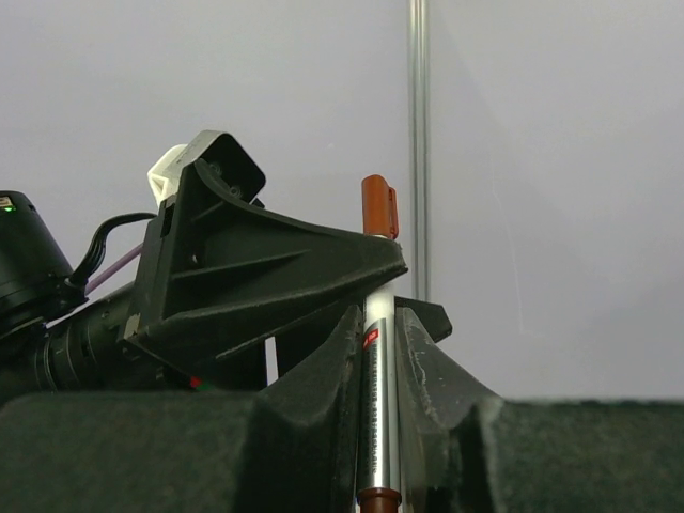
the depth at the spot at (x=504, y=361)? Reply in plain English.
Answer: Maybe 862 millimetres.
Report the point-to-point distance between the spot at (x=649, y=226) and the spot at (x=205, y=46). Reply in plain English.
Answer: I'd say 733 millimetres.
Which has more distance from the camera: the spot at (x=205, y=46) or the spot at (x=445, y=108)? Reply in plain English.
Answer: The spot at (x=445, y=108) is the farther one.
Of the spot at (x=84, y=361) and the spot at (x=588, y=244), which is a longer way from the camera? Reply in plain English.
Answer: The spot at (x=588, y=244) is deeper.
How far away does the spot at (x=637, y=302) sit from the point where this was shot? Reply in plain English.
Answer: Maybe 662 millimetres.
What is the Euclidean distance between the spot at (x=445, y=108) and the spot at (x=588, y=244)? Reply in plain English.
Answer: 384 millimetres or so.
